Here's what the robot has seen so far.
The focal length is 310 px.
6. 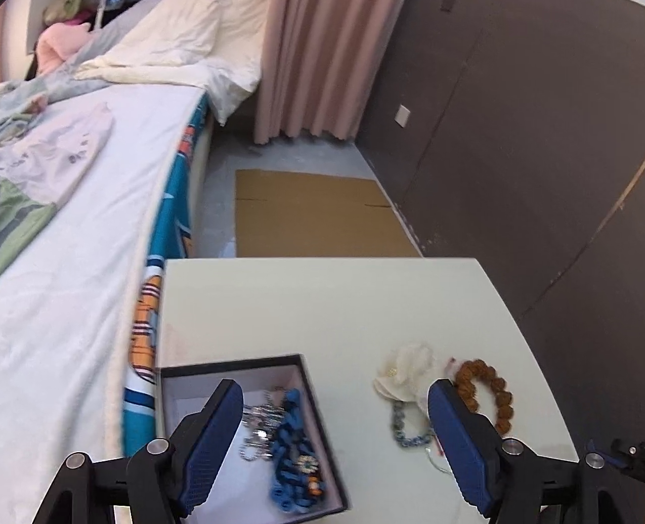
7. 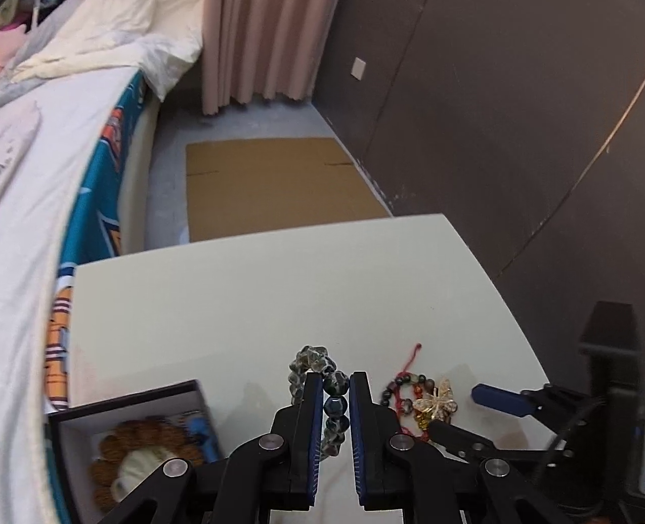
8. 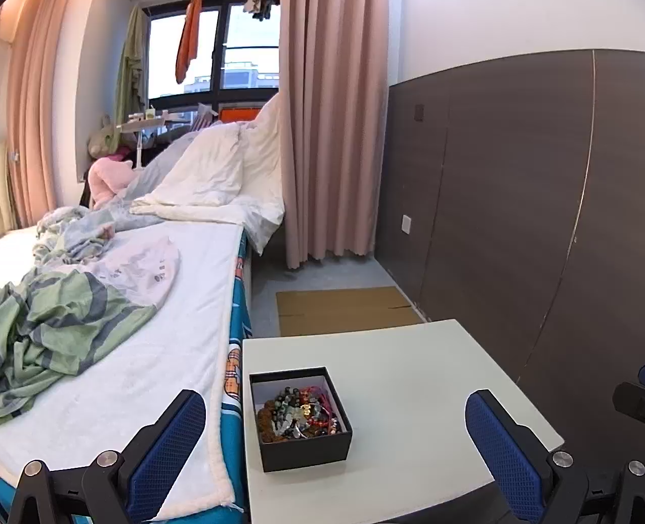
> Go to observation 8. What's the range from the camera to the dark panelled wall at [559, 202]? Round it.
68 cm.
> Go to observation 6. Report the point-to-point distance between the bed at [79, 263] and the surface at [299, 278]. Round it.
27 cm.
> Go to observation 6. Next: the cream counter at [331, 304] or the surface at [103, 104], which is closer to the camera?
The cream counter at [331, 304].
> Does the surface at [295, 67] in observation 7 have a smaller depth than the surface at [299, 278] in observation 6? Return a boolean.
False
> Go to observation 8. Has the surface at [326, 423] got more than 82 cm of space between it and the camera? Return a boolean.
False
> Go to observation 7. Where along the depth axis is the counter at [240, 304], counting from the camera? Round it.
26 cm.
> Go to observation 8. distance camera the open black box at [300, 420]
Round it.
34 cm.
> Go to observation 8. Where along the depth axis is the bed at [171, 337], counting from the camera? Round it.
53 cm.
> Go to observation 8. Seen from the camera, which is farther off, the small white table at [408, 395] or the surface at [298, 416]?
The small white table at [408, 395].
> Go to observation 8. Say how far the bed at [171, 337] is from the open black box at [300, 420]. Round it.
33 cm.
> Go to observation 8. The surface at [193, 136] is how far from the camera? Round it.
184 cm.
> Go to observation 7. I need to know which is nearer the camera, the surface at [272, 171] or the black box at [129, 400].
The black box at [129, 400].
